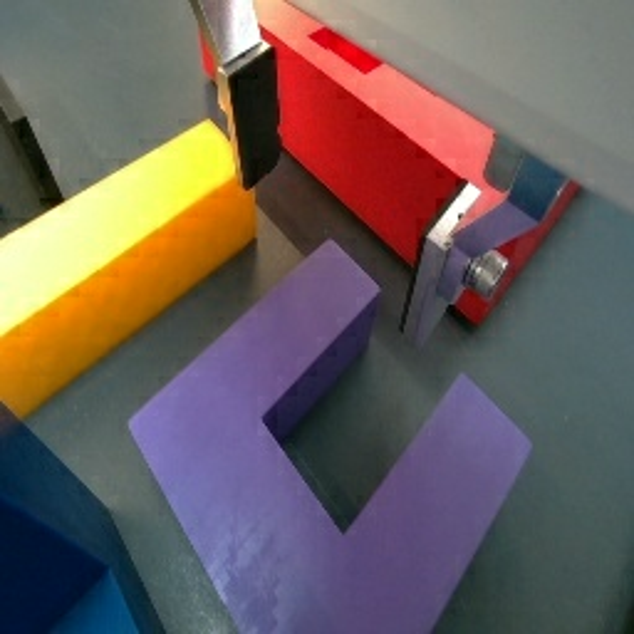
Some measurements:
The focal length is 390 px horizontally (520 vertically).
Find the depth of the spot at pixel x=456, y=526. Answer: Approximately 12.0 centimetres.
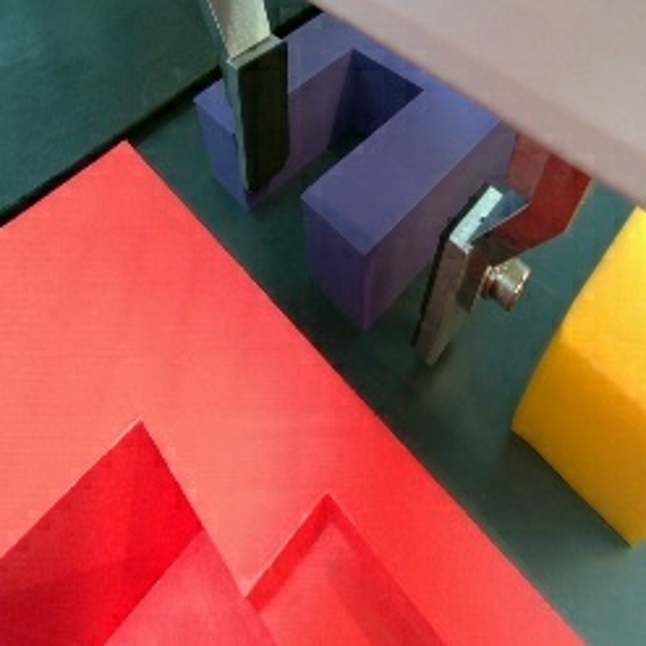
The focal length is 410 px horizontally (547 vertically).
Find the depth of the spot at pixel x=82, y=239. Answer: Approximately 9.7 centimetres.
